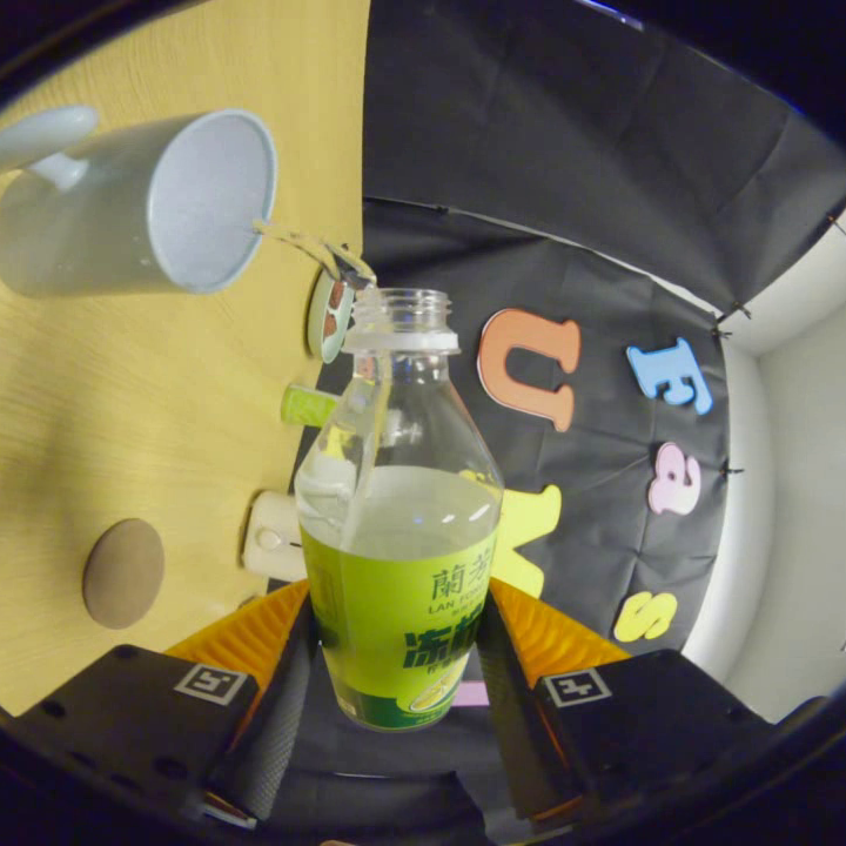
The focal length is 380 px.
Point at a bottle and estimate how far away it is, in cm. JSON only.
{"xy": [396, 479], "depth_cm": 9.4}
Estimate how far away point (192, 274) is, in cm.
10.8
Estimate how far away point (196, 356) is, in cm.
32.9
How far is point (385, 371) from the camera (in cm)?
10.2
